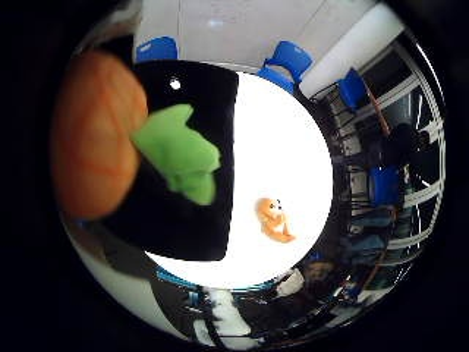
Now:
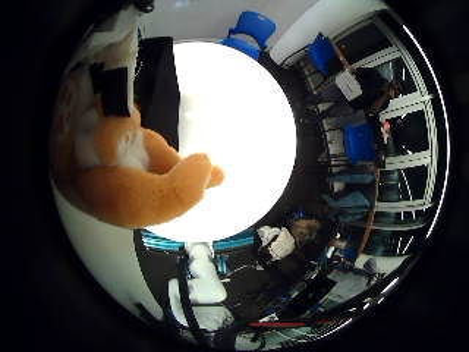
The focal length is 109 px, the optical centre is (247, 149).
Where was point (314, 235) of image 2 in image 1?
[324, 276]
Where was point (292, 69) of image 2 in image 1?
[321, 103]
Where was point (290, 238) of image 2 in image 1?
[300, 278]
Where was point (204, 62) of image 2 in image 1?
[250, 99]
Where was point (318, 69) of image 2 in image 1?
[349, 107]
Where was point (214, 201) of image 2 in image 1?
[248, 257]
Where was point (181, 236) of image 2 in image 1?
[204, 281]
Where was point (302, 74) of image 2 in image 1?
[329, 107]
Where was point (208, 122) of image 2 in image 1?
[254, 174]
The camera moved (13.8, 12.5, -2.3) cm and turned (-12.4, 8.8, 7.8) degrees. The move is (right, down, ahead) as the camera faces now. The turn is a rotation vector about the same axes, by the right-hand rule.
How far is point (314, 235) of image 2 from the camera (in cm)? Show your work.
Same point in image 1: (324, 276)
Lens distortion: too large to triangulate
Depth by eye ≈ 107.9 cm
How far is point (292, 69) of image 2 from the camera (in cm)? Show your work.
Same point in image 1: (321, 103)
Lens distortion: too large to triangulate
Depth by eye ≈ 205.5 cm
